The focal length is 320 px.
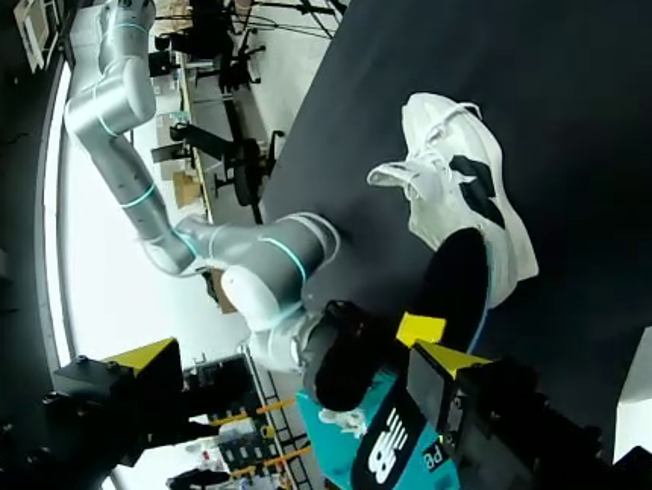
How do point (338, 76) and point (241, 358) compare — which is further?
point (241, 358)

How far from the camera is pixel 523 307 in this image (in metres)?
0.36

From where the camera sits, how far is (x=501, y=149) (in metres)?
0.34

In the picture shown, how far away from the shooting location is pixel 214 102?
13.205 feet

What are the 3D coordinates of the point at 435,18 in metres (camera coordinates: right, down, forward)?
(0.166, -0.315, 0.353)

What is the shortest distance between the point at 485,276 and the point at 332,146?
20.10 inches

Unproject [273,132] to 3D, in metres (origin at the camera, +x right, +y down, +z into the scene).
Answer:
(-0.477, -1.042, 2.821)

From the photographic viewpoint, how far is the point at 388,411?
23.7 cm

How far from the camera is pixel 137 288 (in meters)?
2.92

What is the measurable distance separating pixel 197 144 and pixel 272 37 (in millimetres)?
1291

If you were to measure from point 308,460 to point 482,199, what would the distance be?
366.8 cm

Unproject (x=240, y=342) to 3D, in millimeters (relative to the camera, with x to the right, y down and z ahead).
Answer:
(-871, 1020, 3144)

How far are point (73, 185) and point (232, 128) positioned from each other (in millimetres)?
2237

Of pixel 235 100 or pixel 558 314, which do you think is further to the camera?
pixel 235 100

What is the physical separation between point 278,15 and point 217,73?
3.033 feet

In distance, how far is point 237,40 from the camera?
3.24 m

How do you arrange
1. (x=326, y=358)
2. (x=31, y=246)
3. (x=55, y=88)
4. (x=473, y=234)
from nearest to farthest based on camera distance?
(x=473, y=234) → (x=326, y=358) → (x=31, y=246) → (x=55, y=88)

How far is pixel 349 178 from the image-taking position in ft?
2.15

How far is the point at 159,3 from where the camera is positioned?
7.922 feet

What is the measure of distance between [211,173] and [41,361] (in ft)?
8.80

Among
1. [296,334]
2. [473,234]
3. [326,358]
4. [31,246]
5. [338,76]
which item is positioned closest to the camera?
[473,234]

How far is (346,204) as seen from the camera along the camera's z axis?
69.2cm
